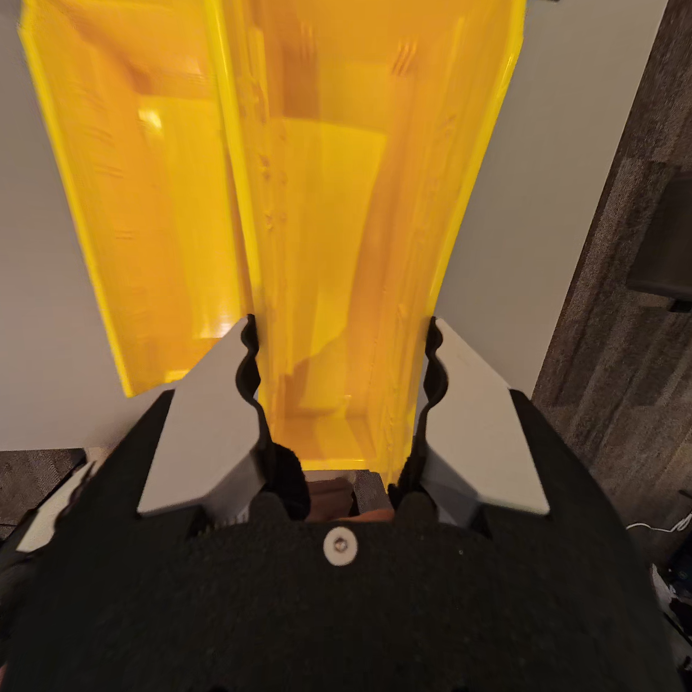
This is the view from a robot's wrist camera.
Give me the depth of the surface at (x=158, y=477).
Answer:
6.4 centimetres
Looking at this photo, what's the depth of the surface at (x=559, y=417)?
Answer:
140.2 centimetres
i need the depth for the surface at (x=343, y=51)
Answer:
17.3 centimetres
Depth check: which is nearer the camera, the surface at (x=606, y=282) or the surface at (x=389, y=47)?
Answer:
The surface at (x=389, y=47)
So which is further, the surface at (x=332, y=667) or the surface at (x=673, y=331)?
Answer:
The surface at (x=673, y=331)
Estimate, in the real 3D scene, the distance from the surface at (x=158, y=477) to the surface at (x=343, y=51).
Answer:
23.5 centimetres
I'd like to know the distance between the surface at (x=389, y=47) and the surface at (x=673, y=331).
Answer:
182.7 centimetres
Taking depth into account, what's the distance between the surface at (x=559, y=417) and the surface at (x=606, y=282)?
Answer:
64.5 centimetres
